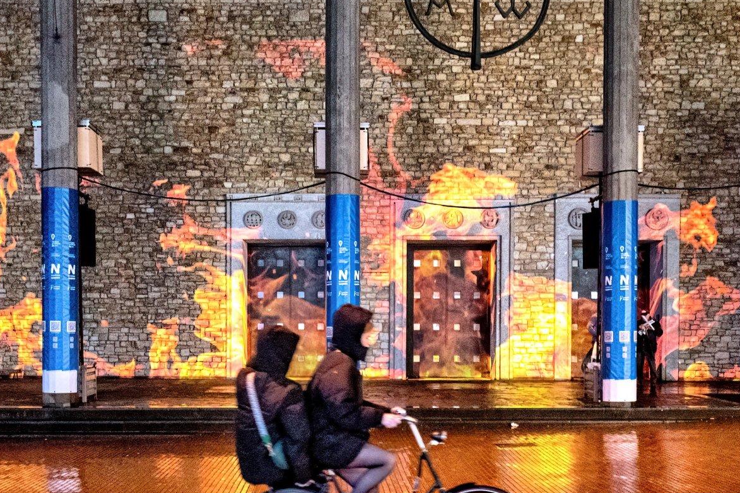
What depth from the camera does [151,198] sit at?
15.3 m

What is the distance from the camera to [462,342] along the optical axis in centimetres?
1517

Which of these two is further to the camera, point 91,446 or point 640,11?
point 640,11

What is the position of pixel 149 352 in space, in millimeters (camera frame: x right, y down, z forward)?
(-4437, 2158, 15128)

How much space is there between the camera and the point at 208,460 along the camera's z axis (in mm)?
8258

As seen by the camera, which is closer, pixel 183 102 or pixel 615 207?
pixel 615 207

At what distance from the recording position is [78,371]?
37.4 ft

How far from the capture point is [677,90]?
15.1 metres

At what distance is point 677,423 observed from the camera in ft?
34.5

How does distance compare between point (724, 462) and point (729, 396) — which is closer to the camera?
point (724, 462)

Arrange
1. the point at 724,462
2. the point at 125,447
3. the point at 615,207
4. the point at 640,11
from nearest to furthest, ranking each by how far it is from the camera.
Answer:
the point at 724,462 < the point at 125,447 < the point at 615,207 < the point at 640,11

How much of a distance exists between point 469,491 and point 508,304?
11092 millimetres

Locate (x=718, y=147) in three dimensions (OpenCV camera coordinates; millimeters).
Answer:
(7254, -2066, 15024)

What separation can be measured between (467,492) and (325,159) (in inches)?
334

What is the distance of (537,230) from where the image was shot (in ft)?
49.1

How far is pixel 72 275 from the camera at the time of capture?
38.5 ft

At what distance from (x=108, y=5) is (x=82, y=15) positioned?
56 cm

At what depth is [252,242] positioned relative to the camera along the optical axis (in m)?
15.4

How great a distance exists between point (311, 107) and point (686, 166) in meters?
7.85

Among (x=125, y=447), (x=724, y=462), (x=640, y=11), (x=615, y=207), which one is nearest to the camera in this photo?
(x=724, y=462)

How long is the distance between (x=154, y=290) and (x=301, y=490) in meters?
11.9

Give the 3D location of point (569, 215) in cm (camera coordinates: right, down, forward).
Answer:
(410, -64, 1498)

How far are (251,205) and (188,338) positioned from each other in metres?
2.97
